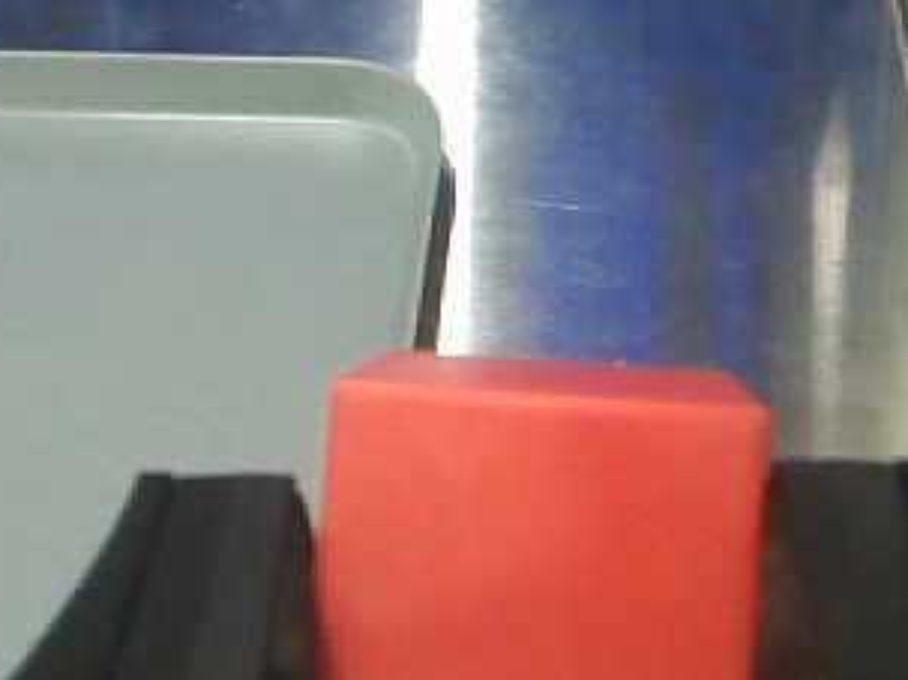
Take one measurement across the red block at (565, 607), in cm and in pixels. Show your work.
Actual span ≈ 3.2 cm
Edge pixels: (315, 589), (757, 621)
Span in the image = √((757 - 315)² + (621 - 589)²) = 443 px
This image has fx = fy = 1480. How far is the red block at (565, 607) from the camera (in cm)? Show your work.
Depth = focal length · actual span / span in the image = 1480 · 3.2 / 443 = 10.7 cm
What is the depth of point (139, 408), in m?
0.362
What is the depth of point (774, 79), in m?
0.458
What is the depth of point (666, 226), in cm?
41.2
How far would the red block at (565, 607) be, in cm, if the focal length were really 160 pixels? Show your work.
Depth = focal length · actual span / span in the image = 160 · 3.2 / 443 = 1.2 cm
